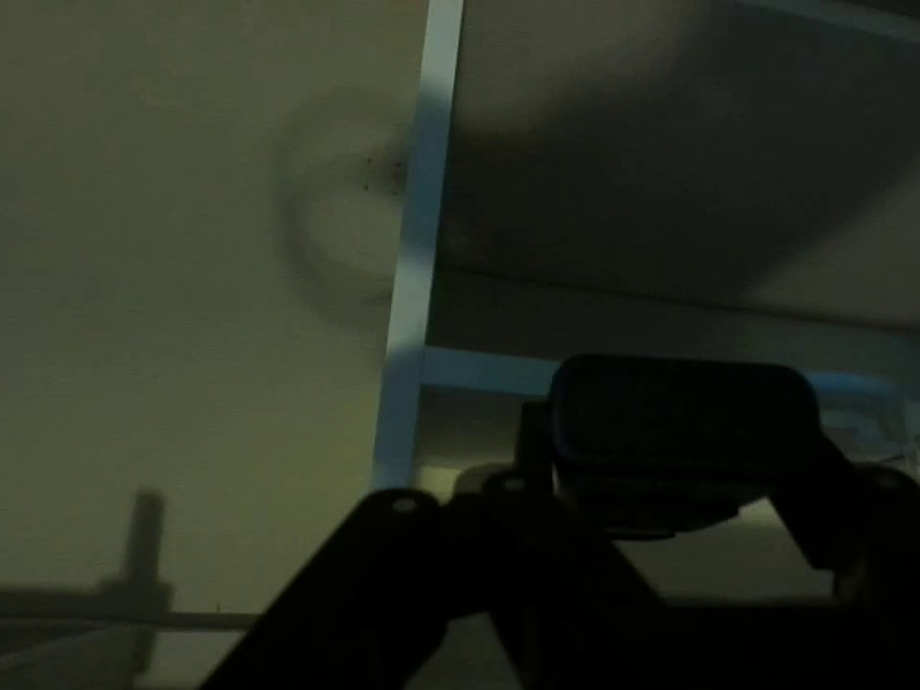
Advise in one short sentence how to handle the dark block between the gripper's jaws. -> Keep a steady, gentle grip on it so it doesn't slip.
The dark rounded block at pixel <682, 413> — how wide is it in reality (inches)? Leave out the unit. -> 0.9
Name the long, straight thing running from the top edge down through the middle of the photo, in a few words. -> A light blue strip, possibly tape
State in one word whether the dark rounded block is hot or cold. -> Unknown
